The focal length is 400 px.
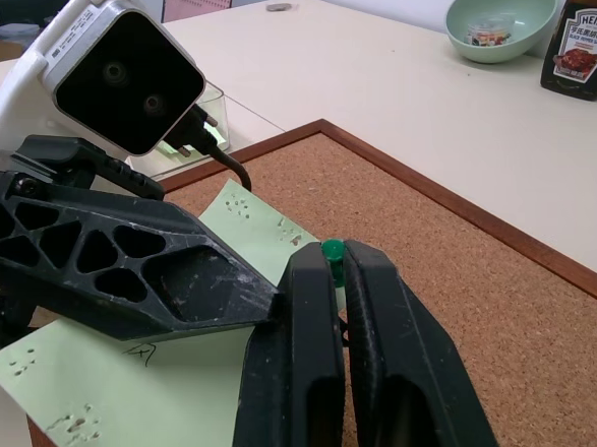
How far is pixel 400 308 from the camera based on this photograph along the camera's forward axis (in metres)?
0.070

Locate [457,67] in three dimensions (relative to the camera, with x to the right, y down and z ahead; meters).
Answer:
(0.213, -0.210, 0.536)

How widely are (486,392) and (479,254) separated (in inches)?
3.74

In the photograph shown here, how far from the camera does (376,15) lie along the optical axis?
753mm

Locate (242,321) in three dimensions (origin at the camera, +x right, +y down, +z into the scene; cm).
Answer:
(-1.0, 1.8, 7.4)

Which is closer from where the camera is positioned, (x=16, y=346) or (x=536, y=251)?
(x=16, y=346)

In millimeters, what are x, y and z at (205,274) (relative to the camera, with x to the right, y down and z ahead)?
(-19, 10, 81)

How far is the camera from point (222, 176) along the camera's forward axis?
1.102ft

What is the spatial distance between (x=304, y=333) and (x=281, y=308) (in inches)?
0.48

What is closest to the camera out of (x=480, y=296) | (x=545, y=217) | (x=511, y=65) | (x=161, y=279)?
(x=161, y=279)

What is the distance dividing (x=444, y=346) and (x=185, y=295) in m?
0.049

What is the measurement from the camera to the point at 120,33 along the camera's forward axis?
11.8cm

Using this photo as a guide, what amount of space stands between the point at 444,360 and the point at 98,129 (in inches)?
4.96

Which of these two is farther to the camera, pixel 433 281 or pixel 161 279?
pixel 433 281

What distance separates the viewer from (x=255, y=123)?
0.435 metres

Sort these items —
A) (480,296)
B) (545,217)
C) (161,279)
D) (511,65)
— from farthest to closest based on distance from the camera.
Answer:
1. (511,65)
2. (545,217)
3. (480,296)
4. (161,279)

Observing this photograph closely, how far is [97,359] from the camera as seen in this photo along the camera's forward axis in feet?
0.301

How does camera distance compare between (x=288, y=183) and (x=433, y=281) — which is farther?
(x=288, y=183)

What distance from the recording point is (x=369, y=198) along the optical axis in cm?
30.7

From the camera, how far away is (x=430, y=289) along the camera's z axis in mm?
239

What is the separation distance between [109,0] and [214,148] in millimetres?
76

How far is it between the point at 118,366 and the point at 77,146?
5.9cm

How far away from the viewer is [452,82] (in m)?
0.498
